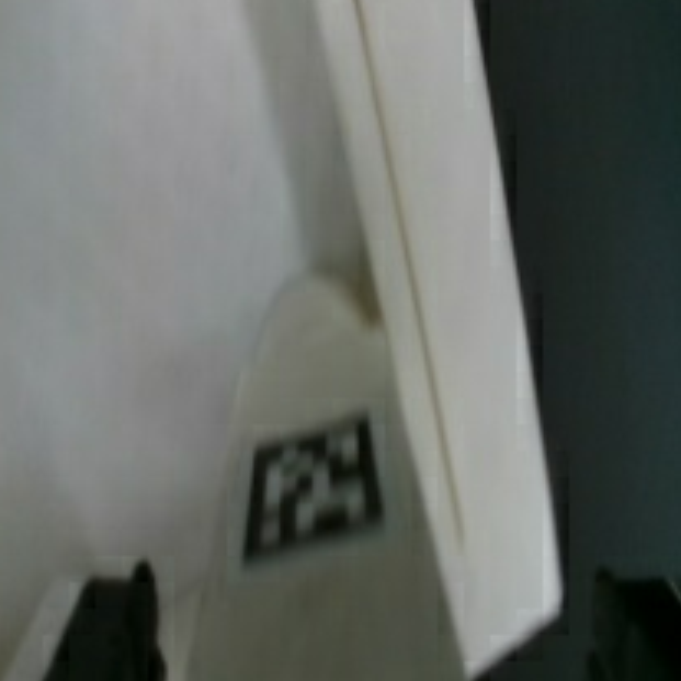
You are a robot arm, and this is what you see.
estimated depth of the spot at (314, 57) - 13.2 centimeters
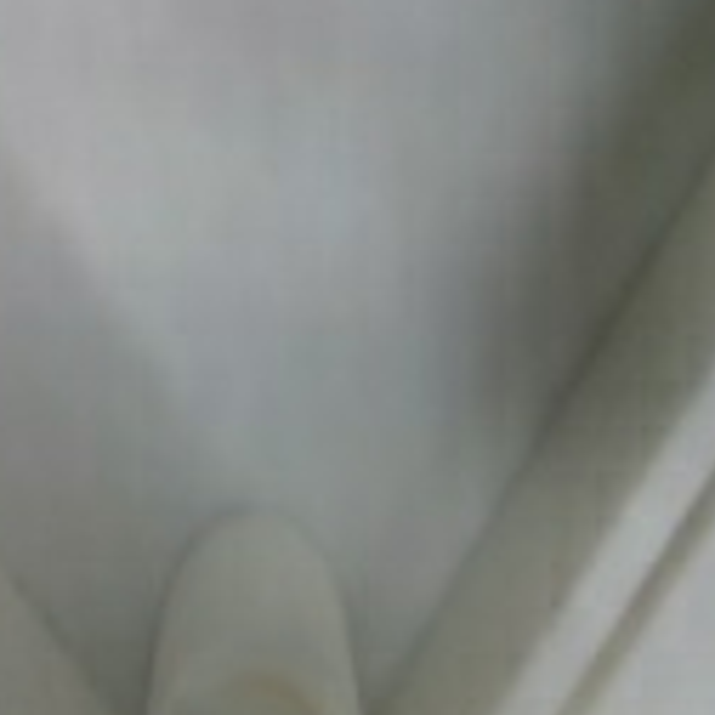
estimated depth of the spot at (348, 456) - 14.9 centimeters
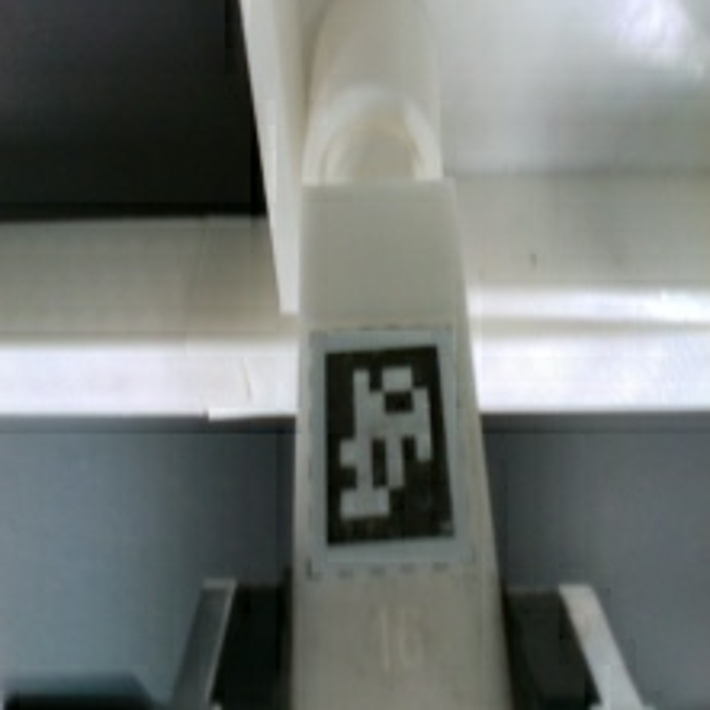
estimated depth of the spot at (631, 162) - 14.8 centimeters
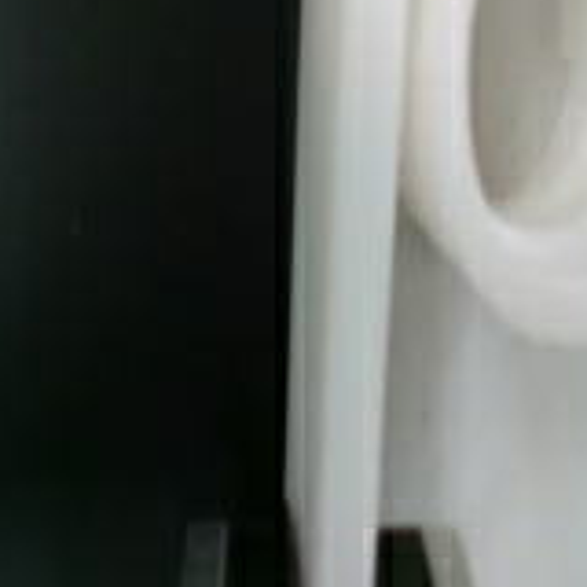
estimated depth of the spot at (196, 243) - 9.6 centimeters
